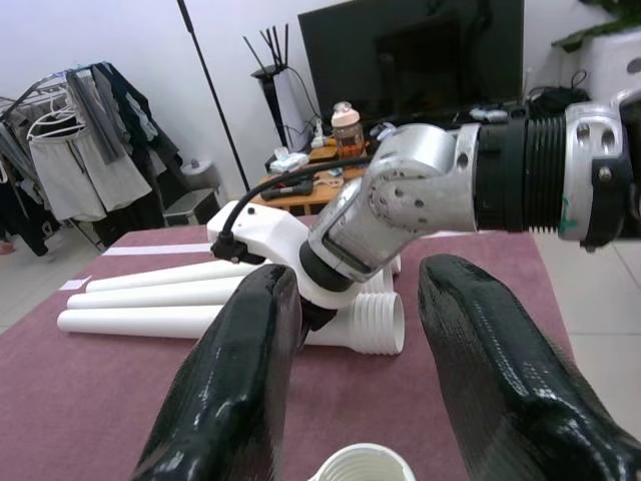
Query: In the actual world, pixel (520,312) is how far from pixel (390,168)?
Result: Approx. 154 mm
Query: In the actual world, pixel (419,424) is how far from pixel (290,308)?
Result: Approx. 249 mm
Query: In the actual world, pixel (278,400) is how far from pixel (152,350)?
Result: Approx. 438 mm
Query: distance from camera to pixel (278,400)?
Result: Approx. 70 mm
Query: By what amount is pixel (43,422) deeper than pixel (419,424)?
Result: Approx. 109 mm
